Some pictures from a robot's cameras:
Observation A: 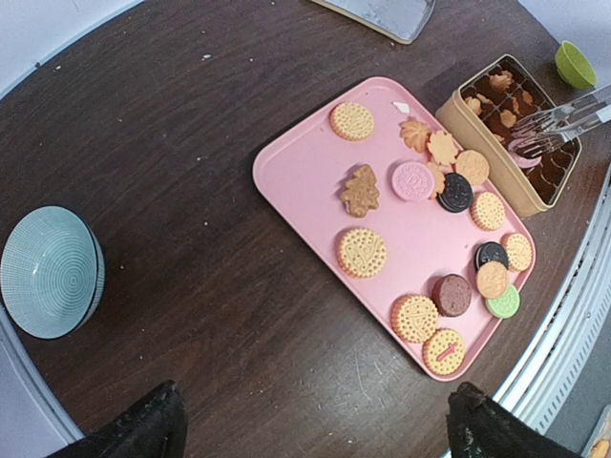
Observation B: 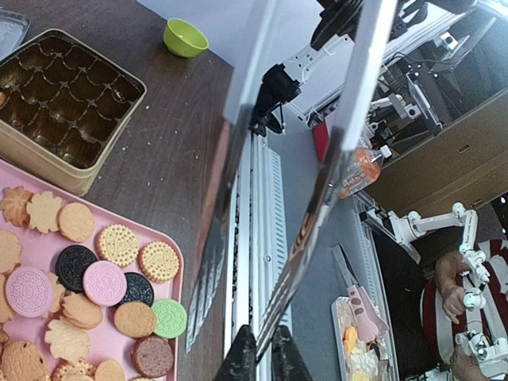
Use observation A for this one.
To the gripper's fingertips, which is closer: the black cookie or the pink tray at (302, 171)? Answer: The pink tray
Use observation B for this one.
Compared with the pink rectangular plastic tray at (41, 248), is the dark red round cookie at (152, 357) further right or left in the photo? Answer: Right
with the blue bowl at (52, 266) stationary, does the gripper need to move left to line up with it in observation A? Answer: Yes
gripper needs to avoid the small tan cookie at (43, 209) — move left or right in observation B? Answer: Right
